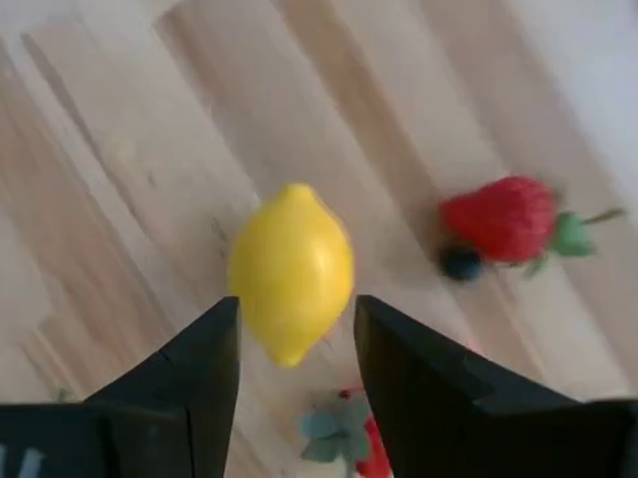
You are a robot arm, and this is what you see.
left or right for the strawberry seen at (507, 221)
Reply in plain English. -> The lateral correction needed for the strawberry seen at (507, 221) is to the right.
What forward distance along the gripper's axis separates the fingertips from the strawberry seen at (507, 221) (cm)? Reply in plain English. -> Ignoring sideways offset, the strawberry seen at (507, 221) is ahead of the fingertips along the approach axis by 4.4 centimetres.
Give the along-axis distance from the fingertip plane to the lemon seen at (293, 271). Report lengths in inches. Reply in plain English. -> Looking down the gripper's axis, the fingertips are behind the lemon seen at (293, 271) by 1.0 inches.
